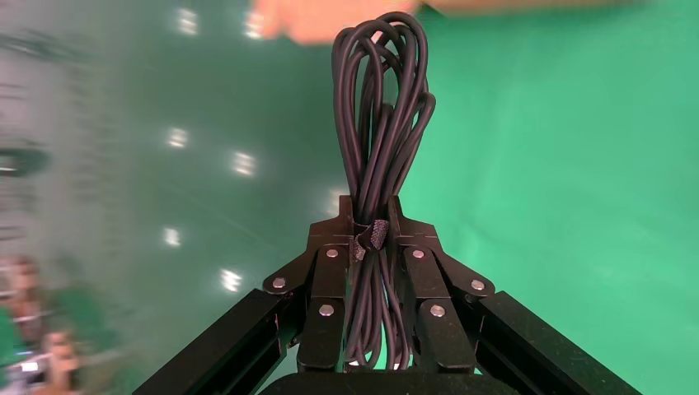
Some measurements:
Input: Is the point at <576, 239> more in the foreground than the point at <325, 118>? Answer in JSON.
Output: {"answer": true}
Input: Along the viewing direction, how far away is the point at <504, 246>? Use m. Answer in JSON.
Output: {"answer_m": 0.357}
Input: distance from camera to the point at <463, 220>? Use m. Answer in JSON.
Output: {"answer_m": 0.378}
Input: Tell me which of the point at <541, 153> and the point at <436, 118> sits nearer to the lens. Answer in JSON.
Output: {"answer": "point at <541, 153>"}
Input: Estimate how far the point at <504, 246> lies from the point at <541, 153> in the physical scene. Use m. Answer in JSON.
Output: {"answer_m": 0.096}
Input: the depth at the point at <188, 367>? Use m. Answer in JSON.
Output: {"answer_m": 0.079}
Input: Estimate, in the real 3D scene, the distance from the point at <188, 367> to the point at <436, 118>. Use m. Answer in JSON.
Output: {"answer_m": 0.347}
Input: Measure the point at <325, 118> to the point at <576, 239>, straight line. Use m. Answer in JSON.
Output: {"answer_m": 0.307}
